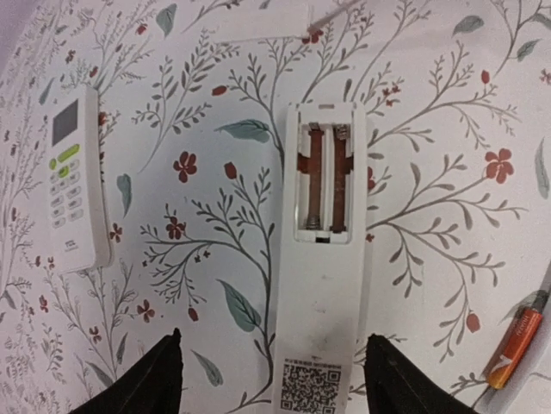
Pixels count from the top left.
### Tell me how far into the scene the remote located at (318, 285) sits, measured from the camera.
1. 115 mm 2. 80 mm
1

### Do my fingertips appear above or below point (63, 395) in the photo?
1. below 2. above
2

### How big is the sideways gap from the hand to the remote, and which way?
right by 18 mm

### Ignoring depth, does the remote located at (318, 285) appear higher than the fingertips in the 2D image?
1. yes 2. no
1

